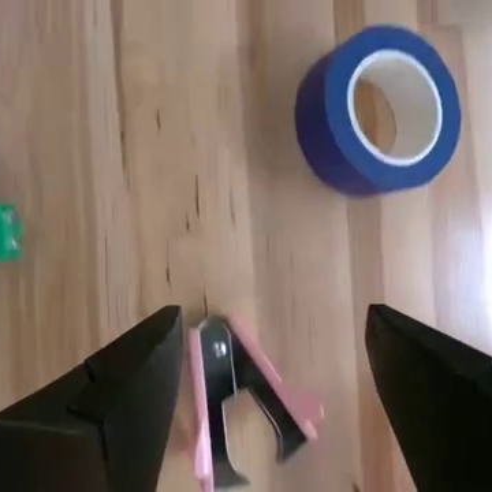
Prompt: Measured side to side, is the blue tape roll larger than 14 cm?
a: Yes
b: No
Response: b: No

Prompt: i need the depth for the pink staple remover
a: 15.5 cm
b: 7.7 cm
Response: a: 15.5 cm

